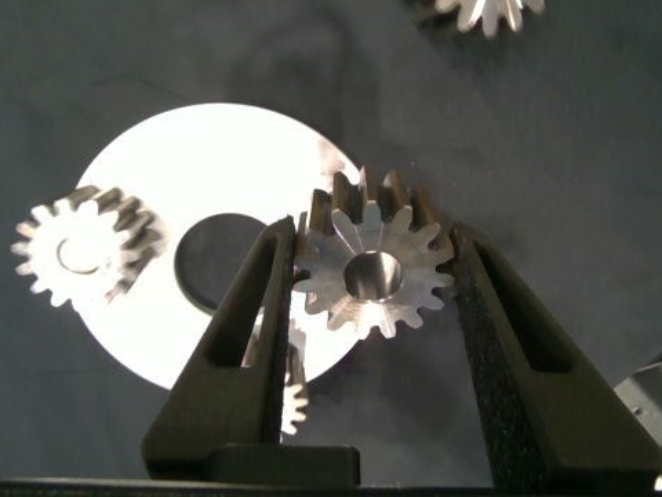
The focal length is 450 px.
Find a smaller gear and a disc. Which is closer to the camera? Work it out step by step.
Smaller gear: at (373, 269), depth: about 11.4 cm
Disc: at (148, 164), depth: about 17.6 cm
Depths: 11.4 < 17.6
Answer: smaller gear
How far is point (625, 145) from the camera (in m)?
0.206
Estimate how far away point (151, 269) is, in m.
0.193
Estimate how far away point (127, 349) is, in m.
0.204
